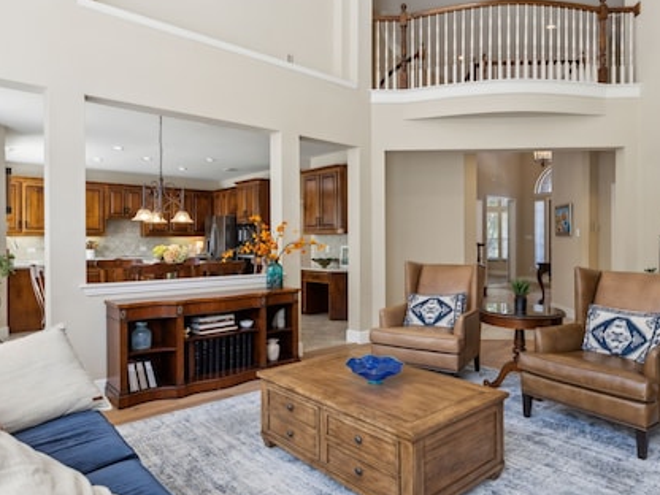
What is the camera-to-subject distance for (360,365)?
2624 millimetres

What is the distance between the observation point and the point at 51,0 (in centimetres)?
356

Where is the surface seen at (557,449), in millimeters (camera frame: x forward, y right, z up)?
(2782, 1325, -1173)

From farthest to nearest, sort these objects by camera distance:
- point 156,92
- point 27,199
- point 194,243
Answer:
point 194,243, point 27,199, point 156,92

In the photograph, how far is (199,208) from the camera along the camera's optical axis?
10.5 meters

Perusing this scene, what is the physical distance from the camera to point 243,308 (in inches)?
166

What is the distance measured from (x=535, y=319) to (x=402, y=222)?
3.18 metres

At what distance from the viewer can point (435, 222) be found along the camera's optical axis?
21.9 feet

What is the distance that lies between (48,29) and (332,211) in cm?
439

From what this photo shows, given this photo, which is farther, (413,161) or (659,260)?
(413,161)

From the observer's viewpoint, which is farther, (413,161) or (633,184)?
(413,161)

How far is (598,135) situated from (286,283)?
3.80 metres

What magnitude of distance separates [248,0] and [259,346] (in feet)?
11.0

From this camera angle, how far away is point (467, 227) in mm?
6729

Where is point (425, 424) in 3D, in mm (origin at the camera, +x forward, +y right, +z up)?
(2080, 415, -757)

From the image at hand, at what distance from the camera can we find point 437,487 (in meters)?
2.12

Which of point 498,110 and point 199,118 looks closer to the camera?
point 199,118

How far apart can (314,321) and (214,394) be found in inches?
127

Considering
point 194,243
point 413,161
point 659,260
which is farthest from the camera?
point 194,243

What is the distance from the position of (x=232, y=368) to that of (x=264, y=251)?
1.07 metres

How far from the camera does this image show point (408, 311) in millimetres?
4359

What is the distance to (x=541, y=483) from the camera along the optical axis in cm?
243

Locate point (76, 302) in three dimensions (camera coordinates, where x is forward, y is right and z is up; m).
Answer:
(3.73, -1.88, -0.41)
